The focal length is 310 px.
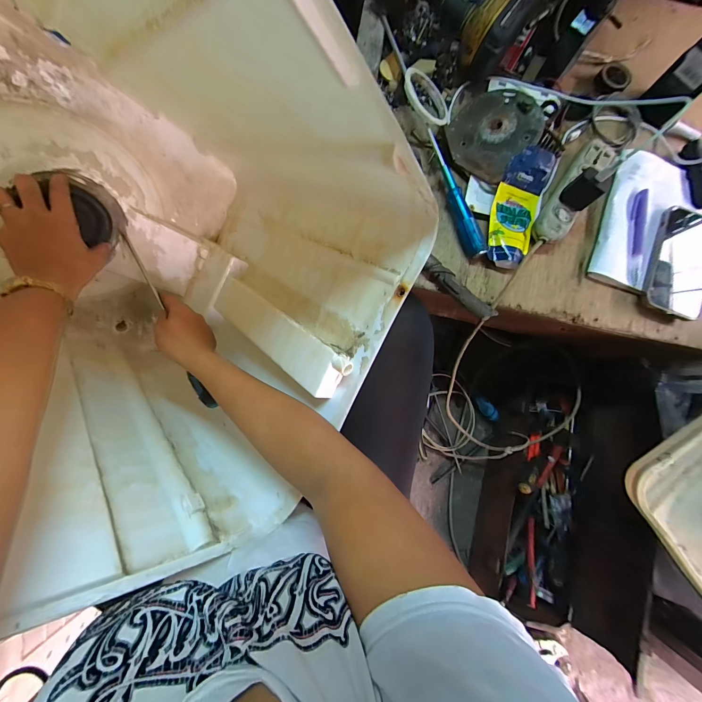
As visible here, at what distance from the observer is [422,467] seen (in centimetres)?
72.2

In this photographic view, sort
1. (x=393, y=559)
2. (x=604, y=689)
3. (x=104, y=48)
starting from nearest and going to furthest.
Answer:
(x=393, y=559)
(x=104, y=48)
(x=604, y=689)

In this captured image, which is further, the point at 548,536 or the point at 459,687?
the point at 548,536

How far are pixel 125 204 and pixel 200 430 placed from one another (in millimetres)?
363

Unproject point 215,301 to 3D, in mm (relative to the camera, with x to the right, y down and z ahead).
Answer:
(-226, -82, 513)

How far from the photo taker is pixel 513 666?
0.506ft

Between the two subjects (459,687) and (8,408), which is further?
(8,408)

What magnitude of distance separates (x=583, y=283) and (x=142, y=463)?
0.63 metres

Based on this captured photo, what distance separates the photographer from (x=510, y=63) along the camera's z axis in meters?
0.49

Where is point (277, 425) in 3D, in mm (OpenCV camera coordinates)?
(-74, 75, 310)

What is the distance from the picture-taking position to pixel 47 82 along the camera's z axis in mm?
393

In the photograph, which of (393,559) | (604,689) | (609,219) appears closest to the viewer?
(393,559)

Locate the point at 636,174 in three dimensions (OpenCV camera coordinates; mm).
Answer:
(420, -259, 451)

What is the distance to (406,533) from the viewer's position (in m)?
0.22

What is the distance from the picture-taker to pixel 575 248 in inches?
17.89

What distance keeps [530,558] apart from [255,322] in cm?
67.1

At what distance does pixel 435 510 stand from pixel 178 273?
74.0cm

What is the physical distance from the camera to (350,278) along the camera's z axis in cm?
37.4

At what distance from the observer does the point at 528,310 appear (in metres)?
0.45

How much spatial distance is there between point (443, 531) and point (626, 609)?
1.086 feet

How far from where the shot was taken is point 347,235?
394 mm

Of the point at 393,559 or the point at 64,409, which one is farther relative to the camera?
the point at 64,409

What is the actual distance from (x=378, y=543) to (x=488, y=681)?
3.48 inches
